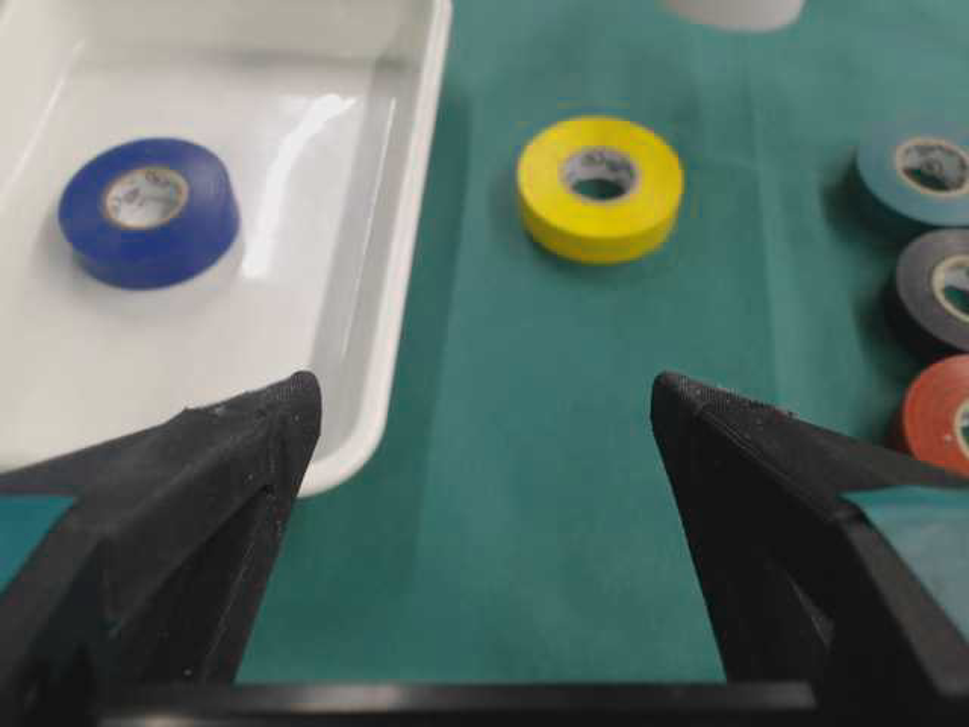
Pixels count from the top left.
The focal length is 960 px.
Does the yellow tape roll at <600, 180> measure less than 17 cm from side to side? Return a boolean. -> true
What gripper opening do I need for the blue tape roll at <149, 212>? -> 7.2 cm
